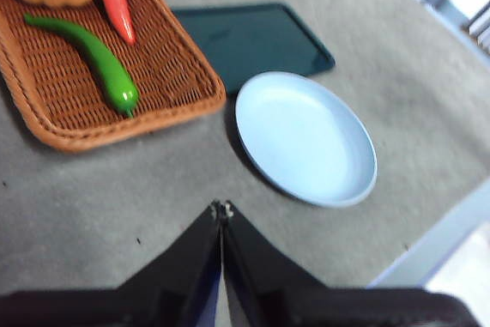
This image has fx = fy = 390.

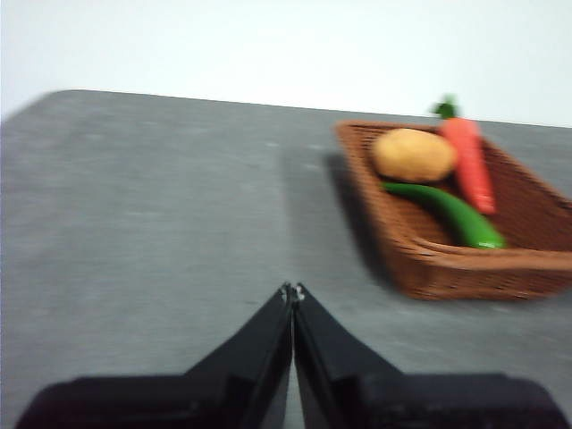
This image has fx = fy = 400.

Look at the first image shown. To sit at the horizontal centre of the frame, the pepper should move right.
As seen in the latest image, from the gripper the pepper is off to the right.
